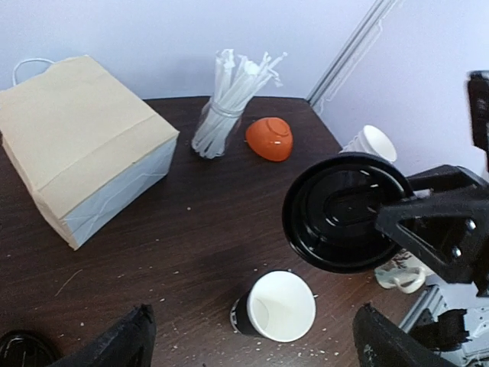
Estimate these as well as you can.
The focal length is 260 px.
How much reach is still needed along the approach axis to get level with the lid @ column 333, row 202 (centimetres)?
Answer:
~9 centimetres
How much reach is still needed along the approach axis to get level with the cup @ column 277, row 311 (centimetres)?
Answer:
~13 centimetres
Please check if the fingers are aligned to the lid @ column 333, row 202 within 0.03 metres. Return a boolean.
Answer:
false
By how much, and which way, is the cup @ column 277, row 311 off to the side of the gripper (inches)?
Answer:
1 inch to the right
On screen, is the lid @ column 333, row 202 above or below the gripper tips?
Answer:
above
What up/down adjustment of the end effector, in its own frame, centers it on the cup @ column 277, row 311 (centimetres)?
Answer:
down 16 centimetres
